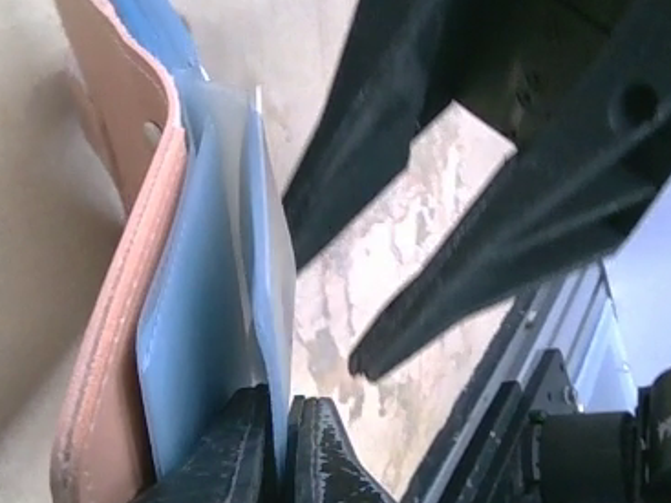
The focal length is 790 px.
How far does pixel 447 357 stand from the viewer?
44.1 centimetres

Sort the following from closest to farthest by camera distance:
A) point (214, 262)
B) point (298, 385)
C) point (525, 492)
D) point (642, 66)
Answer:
point (214, 262)
point (642, 66)
point (298, 385)
point (525, 492)

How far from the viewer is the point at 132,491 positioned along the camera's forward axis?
99 millimetres

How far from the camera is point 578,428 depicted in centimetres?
47.4

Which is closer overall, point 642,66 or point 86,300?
point 642,66

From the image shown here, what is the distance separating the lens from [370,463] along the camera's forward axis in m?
0.35

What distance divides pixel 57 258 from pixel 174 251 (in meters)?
0.13

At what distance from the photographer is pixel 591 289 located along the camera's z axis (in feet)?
2.31

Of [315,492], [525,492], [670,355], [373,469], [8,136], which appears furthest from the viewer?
[670,355]

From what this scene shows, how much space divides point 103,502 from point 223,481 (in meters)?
0.01

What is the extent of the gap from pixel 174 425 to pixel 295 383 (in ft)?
0.69

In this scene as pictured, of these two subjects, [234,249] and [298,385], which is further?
[298,385]

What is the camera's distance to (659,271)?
71.8 cm

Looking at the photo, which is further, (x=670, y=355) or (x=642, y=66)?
(x=670, y=355)

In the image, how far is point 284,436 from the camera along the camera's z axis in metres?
0.11

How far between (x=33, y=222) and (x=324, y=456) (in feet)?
0.48

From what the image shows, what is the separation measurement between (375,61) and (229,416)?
0.09m

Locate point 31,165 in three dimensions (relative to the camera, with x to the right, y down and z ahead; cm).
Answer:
(-8.6, -2.4, 22.2)

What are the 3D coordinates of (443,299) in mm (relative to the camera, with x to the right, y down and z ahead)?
(23, 10, 172)

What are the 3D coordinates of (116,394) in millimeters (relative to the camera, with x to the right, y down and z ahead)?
(-26, 17, 94)

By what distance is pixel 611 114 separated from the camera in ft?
0.49

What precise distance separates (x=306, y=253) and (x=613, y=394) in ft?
1.94

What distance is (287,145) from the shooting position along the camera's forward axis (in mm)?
334
